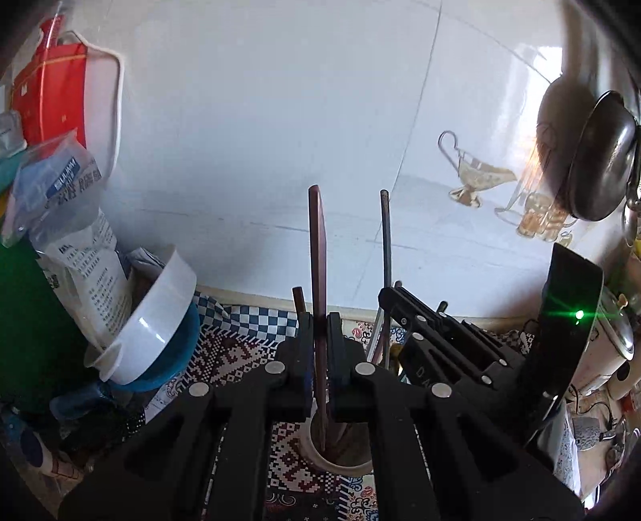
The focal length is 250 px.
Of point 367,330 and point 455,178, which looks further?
point 367,330

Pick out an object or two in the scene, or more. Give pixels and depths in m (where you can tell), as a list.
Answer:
- tiled wall [280,120]: 0.213 m
- red box [52,92]
- grey utensil [385,249]
- white utensil holder [344,467]: 0.162 m
- white bowl [160,320]: 0.184 m
- rice cooker [617,353]

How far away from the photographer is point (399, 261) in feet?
1.061

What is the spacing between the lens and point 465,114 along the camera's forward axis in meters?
0.196

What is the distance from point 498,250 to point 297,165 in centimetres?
31.5

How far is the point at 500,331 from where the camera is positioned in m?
0.411

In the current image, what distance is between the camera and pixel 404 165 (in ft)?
0.790

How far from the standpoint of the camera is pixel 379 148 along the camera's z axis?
0.231m

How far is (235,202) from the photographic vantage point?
27.1 cm

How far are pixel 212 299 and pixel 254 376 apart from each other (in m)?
0.314

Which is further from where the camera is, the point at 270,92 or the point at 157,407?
the point at 157,407

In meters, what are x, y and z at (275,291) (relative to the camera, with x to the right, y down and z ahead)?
(-0.068, 0.048, 0.362)

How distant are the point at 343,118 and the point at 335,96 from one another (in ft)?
0.080

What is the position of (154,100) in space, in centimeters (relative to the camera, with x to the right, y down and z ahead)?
(-18.6, -17.5, 18.4)

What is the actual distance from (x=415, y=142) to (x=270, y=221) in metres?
0.188

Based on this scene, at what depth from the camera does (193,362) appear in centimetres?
29.7

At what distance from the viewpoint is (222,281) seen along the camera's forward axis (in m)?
0.352

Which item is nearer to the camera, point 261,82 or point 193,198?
point 261,82
